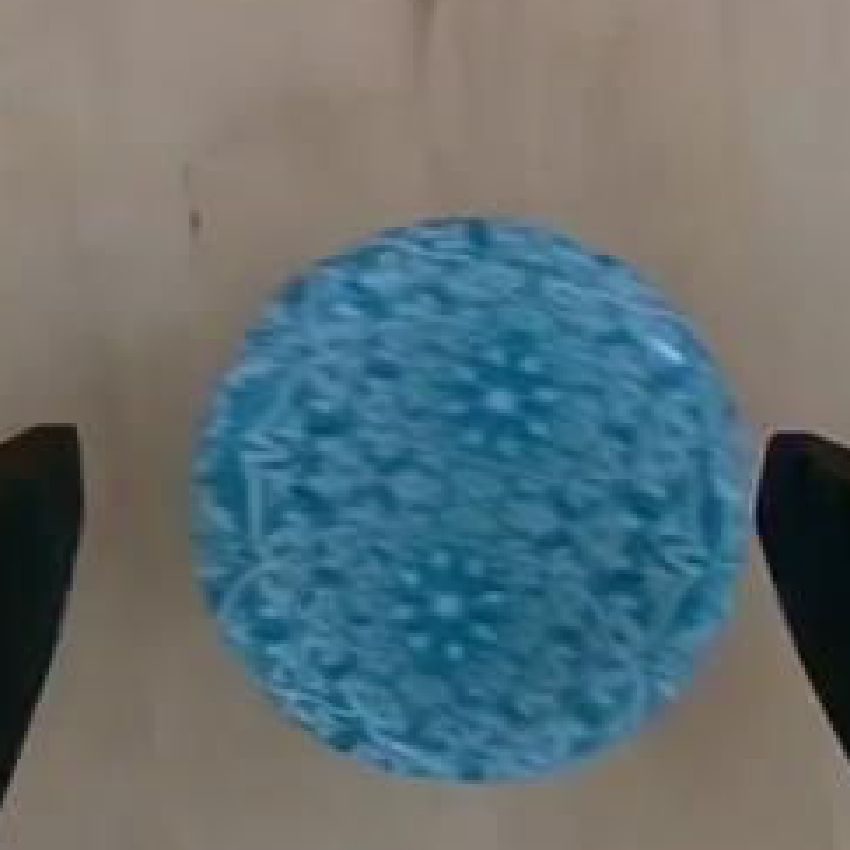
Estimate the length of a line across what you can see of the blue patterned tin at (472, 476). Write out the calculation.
Actual size: about 6.4 cm
Edges: (472, 218), (472, 781)
Size in pixels = 781 - 218 = 563 px
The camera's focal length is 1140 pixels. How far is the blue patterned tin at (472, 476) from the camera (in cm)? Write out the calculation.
Depth = focal length * actual size / size in pixels = 1140 * 6.4 / 563 = 13.0 cm
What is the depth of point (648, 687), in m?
0.13
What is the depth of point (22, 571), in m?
0.09
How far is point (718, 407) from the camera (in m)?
0.13
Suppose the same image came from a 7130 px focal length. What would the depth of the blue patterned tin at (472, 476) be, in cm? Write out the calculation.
Depth = focal length * actual size / size in pixels = 7130 * 6.4 / 563 = 81.1 cm
